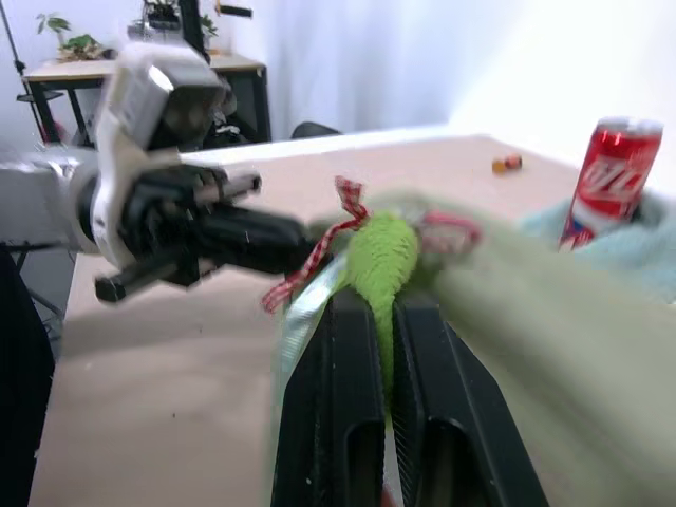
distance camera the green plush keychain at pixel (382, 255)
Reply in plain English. Roughly 4 inches from the viewpoint.
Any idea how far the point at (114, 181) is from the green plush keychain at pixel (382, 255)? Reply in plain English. 7 inches
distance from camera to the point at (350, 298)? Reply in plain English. That's 3 inches.
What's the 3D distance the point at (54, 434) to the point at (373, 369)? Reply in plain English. It comes to 12 inches.
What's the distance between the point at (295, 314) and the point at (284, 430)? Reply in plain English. It's about 2 inches.
